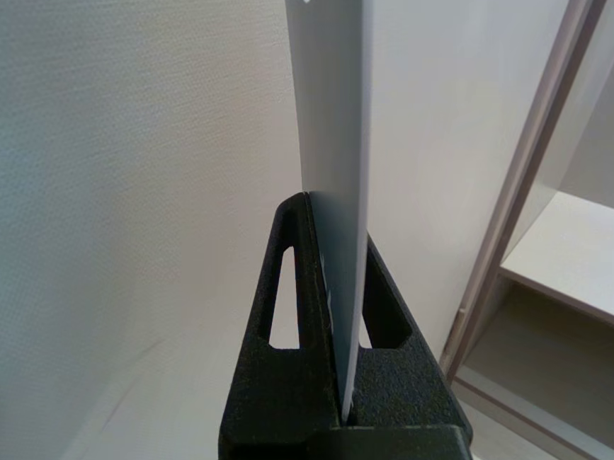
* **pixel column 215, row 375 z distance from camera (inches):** 11
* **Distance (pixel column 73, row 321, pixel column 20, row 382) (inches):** 1
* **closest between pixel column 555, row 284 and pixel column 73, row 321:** pixel column 73, row 321
